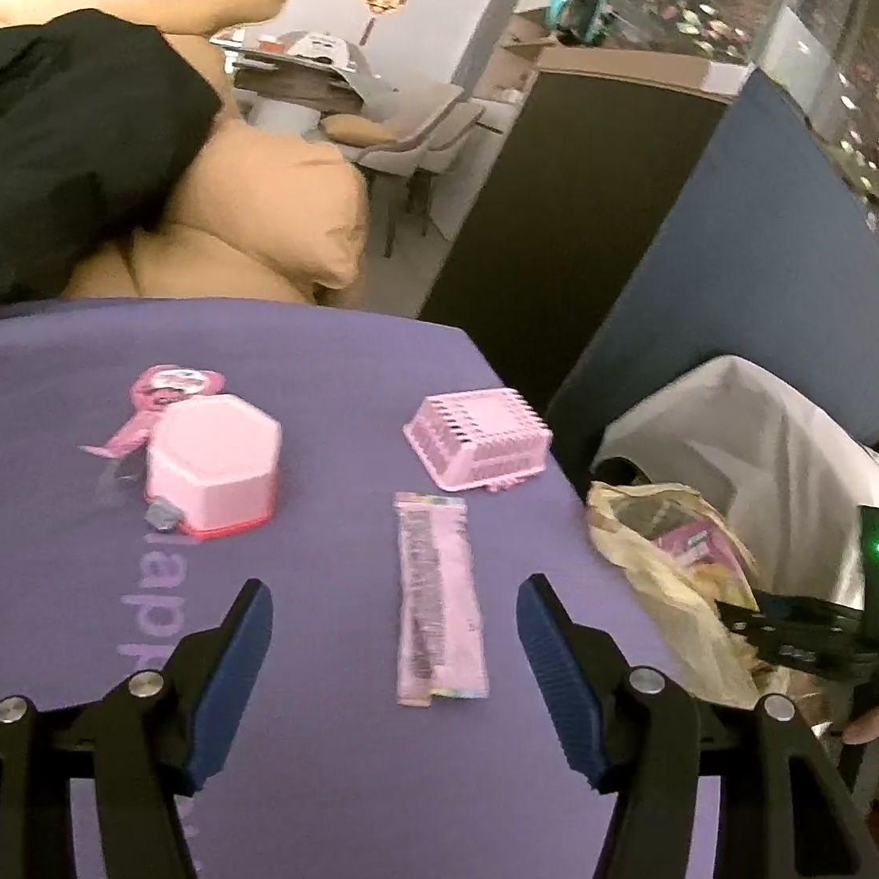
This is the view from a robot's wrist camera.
For a person standing where the camera is and facing the same way, which hand, right or left, is farther from the plush toy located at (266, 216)?
right

After the wrist spins the camera 180 degrees about its viewing axis, where does the plush toy appear, left or right?
right

